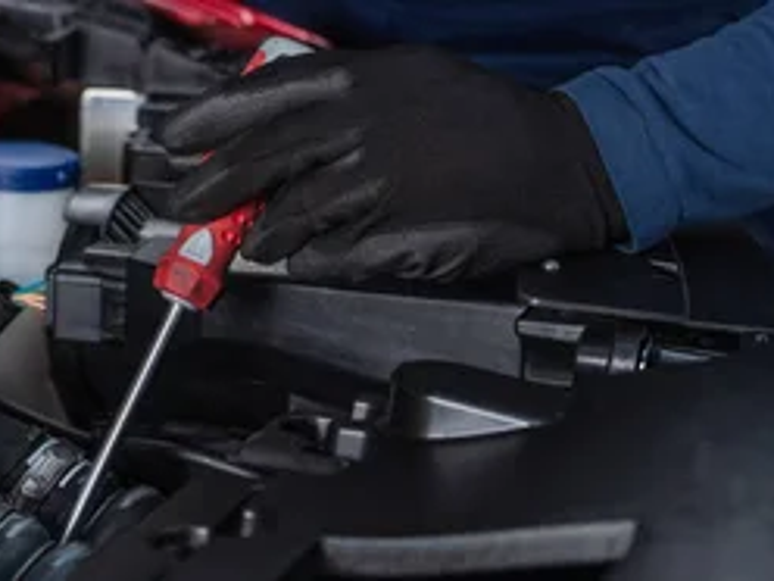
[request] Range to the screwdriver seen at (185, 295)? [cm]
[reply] The depth is 112.1 cm.
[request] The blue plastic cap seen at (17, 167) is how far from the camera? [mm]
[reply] Looks like 1415 mm.
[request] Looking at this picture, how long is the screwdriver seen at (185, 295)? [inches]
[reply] It measures roughly 8.4 in.
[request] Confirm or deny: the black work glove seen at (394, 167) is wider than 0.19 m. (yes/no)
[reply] No.
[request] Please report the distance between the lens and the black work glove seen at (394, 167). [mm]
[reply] 1149 mm.
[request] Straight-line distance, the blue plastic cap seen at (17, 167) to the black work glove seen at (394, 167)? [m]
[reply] roughly 0.308 m
